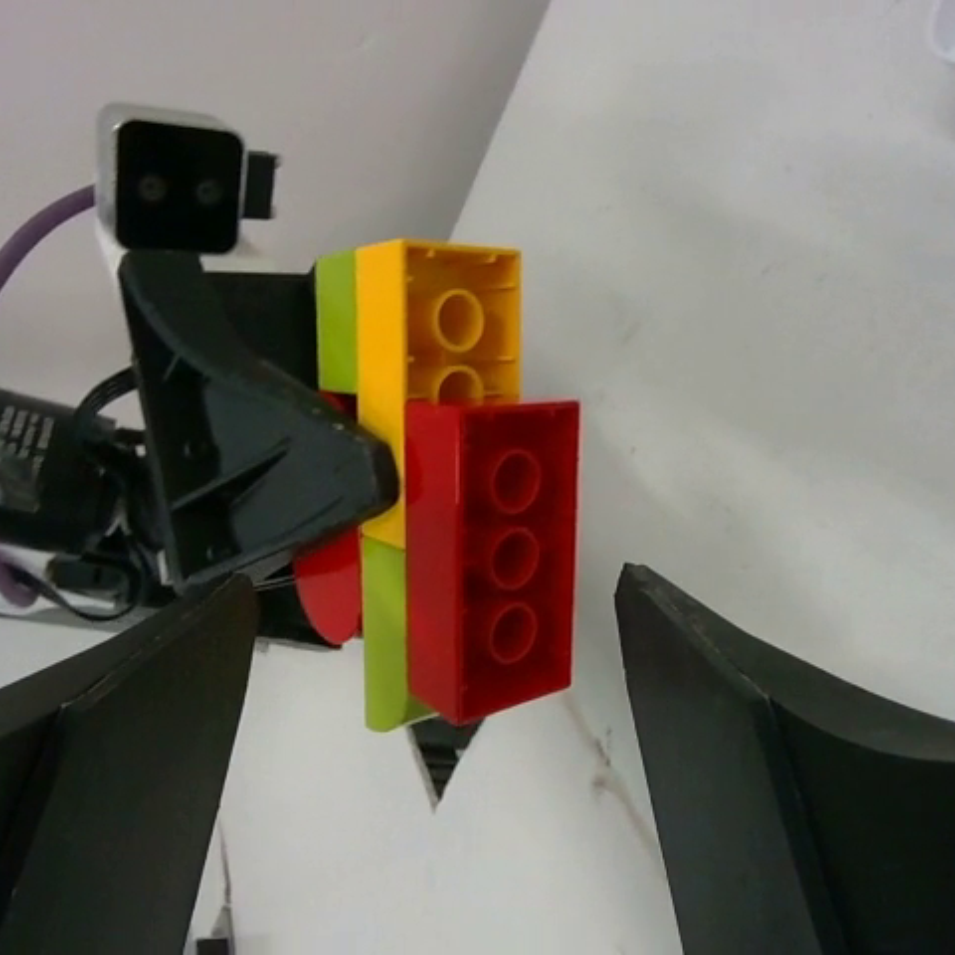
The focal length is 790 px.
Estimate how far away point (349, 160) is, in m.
0.65
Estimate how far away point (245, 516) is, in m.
0.21
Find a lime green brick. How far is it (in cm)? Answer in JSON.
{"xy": [337, 269], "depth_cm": 17.6}
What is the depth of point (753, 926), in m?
0.08
